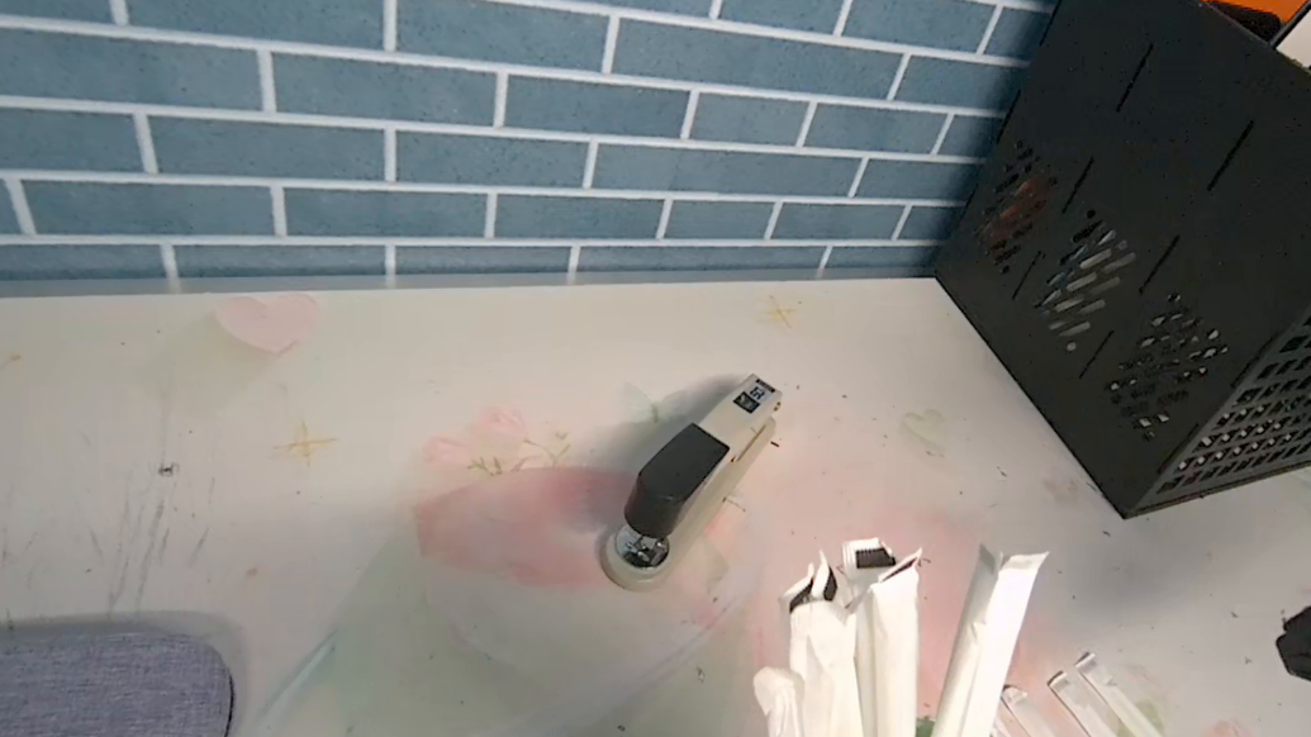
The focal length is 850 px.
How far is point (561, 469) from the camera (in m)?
0.476
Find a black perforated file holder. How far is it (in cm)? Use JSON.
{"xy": [1203, 223], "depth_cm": 50.2}
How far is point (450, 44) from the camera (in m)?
0.477
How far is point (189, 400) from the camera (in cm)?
43.7
